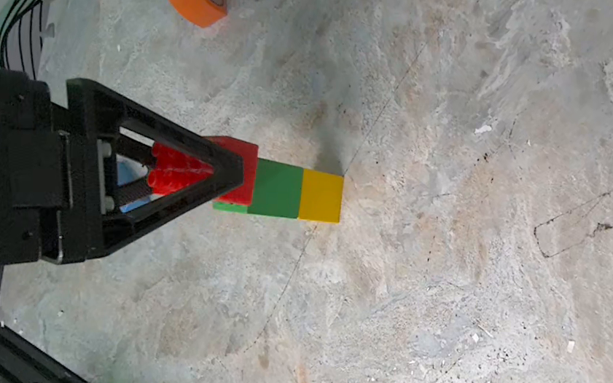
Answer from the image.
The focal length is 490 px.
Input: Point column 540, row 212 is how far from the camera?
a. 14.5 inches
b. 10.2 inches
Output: b. 10.2 inches
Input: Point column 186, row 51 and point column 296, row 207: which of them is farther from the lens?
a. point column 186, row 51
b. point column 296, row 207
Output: a. point column 186, row 51
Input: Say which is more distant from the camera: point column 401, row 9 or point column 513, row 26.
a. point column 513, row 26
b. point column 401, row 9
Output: b. point column 401, row 9
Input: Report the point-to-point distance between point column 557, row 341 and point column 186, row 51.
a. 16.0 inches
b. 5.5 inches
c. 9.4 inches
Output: a. 16.0 inches
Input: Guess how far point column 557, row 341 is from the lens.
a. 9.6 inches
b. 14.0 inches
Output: a. 9.6 inches
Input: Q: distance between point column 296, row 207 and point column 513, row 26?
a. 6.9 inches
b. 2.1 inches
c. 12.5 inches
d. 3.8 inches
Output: a. 6.9 inches
